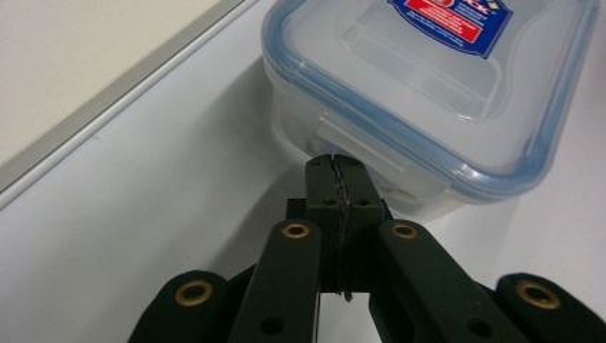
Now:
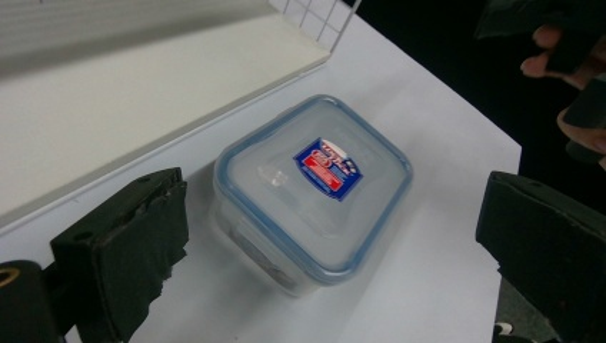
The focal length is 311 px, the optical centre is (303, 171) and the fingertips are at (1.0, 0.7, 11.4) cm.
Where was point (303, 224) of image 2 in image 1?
[430, 104]
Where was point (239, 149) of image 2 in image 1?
[294, 3]
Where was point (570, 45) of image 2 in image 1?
out of view
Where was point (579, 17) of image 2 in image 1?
out of view
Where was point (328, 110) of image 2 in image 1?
out of view
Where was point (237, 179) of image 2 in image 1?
[303, 50]
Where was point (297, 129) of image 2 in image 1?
out of view
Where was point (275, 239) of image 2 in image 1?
[387, 136]
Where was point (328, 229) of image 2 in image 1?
[473, 106]
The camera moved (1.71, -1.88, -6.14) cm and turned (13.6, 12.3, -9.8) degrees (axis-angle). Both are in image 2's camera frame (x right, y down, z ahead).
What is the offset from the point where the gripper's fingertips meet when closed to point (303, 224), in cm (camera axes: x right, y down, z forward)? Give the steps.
Same point in image 1: (430, 104)
Lens distortion: small
Without the rotation = (430, 104) rotated by (-13.6, -12.3, 9.8) degrees = (359, 196)
Disparity in x = 359 - 303 = 56 px
Pixels from centre = 359 - 303 = 56 px
Depth = (focal length * move right - pixels from centre * move ahead) / disparity = (311 * 1.71 - 56 * (-6.14)) / 56 = (531.81 - (-343.84)) / 56 = 875.65 / 56 = 15.6 cm
Right of the camera = (x - centre x) * depth / focal length = (303 - 303) * 15.6 / 311 = 0.0 cm
Down from the camera = (y - centre y) * depth / focal length = (224 - 171) * 15.6 / 311 = 2.7 cm
From the fingertips = (right, down, depth) - fingertips = (0.0, 2.7, 15.6) - (1.0, 0.7, 11.4) = (-1.0, 2.0, 4.2) cm
Would the fingertips close on that exact spot? no
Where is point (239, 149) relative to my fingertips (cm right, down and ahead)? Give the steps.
Same point in image 1: (294, 3)
Lens distortion: small
Without the rotation = (294, 3) rotated by (-13.6, -12.3, 9.8) degrees = (251, 82)
Disparity in y = 82 - 149 = -67 px
Pixels from centre = 82 - 171 = -89 px
Depth = (focal length * move down - pixels from centre * move ahead) / disparity = (311 * (-1.88) - (-89) * (-6.14)) / (-67) = (-584.68 - 546.46) / (-67) = -1131.14 / (-67) = 16.9 cm
Right of the camera = (x - centre x) * depth / focal length = (239 - 303) * 16.9 / 311 = -3.5 cm
Down from the camera = (y - centre y) * depth / focal length = (149 - 171) * 16.9 / 311 = -1.2 cm
From the fingertips = (right, down, depth) - fingertips = (-3.5, -1.2, 16.9) - (1.0, 0.7, 11.4) = (-4.5, -1.9, 5.5) cm
Would the fingertips close on that exact spot? no
